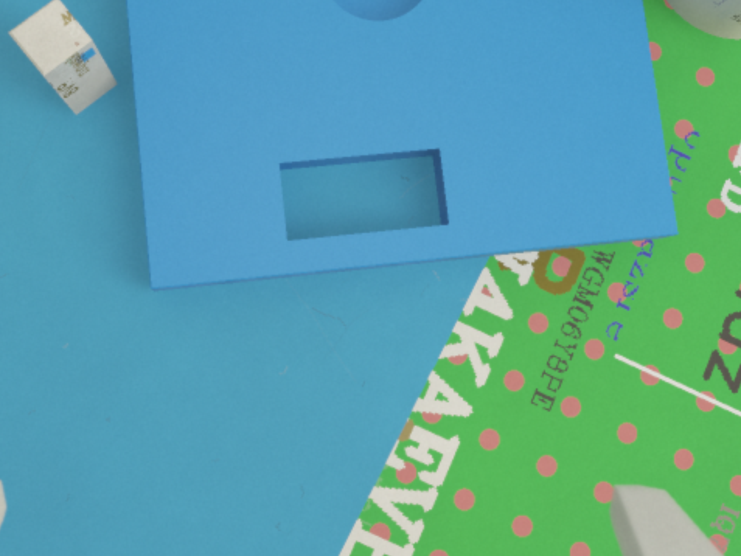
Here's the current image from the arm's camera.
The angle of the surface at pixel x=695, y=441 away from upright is 90 deg.
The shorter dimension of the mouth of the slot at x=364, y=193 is 28 mm.
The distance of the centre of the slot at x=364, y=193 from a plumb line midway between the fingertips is 76 mm.
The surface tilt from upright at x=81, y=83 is 0 deg.
